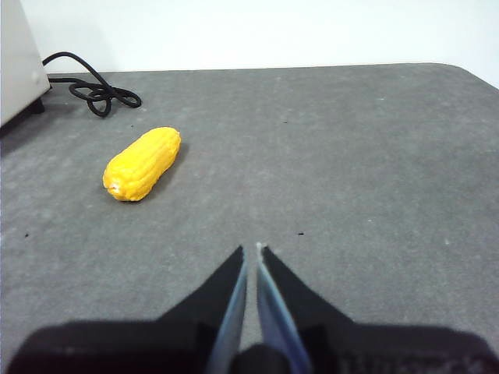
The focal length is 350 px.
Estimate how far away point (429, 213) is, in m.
0.331
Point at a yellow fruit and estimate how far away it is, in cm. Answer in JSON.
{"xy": [136, 169], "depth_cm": 34.3}
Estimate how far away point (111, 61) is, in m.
0.730
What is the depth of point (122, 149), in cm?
45.3
